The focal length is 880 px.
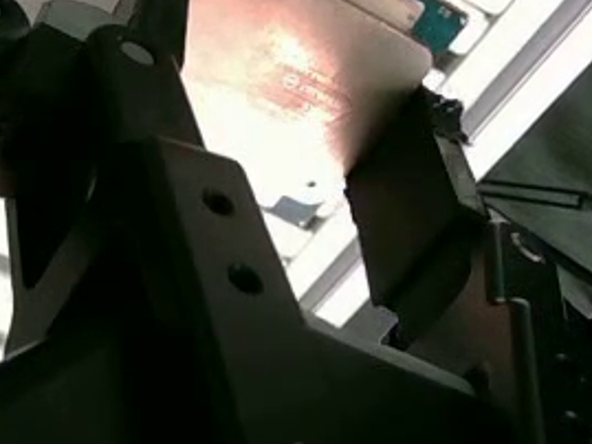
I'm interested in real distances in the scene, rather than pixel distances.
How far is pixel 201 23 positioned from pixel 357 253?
0.209 m

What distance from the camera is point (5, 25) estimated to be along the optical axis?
0.330 ft

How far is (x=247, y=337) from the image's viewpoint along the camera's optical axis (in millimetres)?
74

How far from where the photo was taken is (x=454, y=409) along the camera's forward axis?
0.089 meters

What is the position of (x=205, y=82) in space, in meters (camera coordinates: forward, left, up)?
(0.140, 0.015, 0.023)

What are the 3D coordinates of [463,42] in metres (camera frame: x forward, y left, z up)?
(0.282, -0.054, 0.058)

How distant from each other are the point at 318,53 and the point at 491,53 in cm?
15.9

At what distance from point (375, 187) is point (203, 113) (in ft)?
0.104

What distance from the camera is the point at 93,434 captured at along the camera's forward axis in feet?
0.225

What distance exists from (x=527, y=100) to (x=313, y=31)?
0.571ft

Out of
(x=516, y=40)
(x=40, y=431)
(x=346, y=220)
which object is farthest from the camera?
(x=346, y=220)

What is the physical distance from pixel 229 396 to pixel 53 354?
1.6cm

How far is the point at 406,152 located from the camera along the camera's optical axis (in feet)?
0.475

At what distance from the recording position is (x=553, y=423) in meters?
0.086

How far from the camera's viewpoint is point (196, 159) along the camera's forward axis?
91 mm

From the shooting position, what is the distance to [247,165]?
0.502 feet

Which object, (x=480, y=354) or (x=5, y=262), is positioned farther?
(x=5, y=262)

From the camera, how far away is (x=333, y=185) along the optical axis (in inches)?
6.31

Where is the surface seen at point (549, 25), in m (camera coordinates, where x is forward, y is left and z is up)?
(0.279, -0.080, 0.063)

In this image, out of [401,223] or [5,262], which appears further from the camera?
[5,262]

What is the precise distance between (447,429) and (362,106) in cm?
7.3

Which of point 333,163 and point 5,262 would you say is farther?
point 5,262

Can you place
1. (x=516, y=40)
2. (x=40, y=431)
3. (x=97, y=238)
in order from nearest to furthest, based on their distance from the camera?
(x=40, y=431)
(x=97, y=238)
(x=516, y=40)
